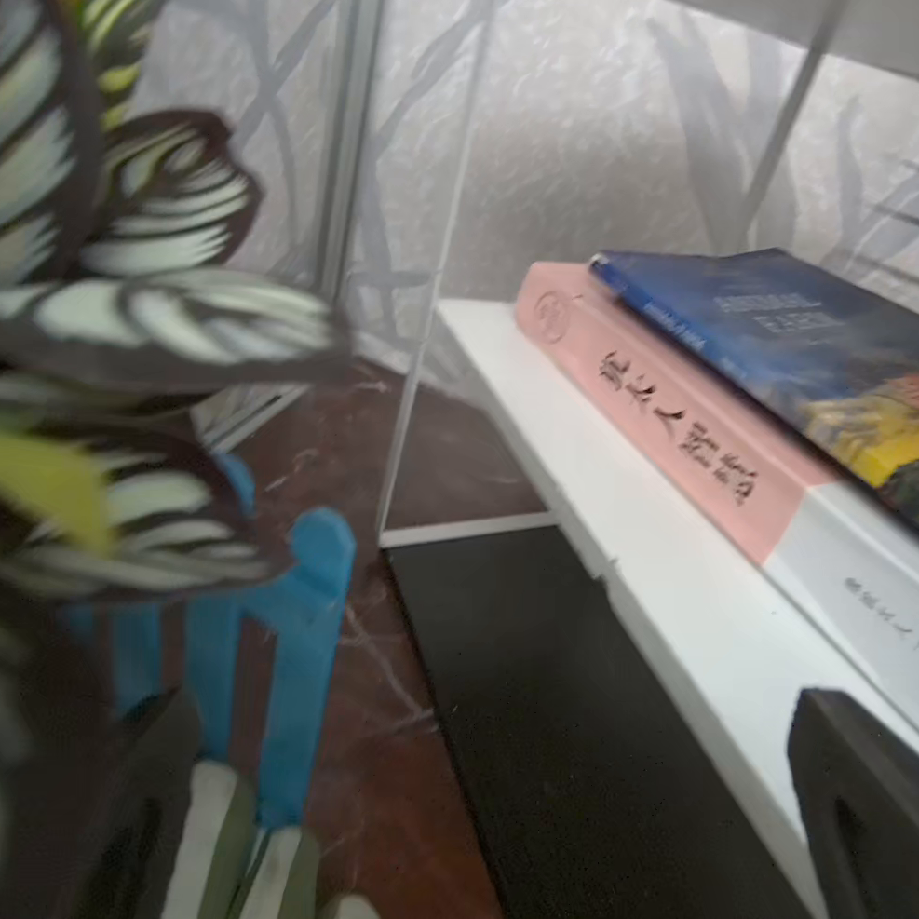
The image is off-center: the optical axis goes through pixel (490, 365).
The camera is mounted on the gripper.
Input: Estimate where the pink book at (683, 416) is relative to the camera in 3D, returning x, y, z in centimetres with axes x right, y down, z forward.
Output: (7.4, 1.7, 24.2)
